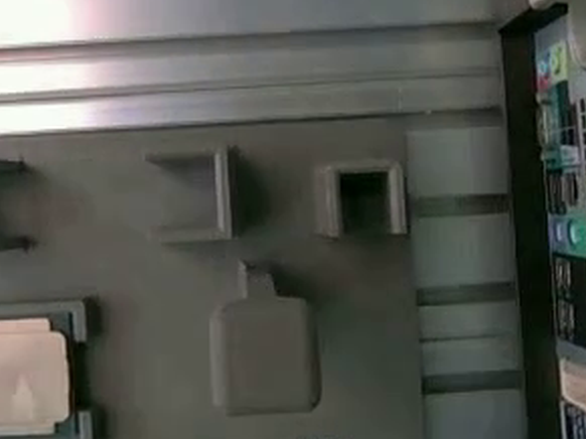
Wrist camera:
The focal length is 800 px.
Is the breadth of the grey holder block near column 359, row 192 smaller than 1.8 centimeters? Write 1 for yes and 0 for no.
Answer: 0
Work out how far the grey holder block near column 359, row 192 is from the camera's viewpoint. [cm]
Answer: Roughly 34.3 centimeters.
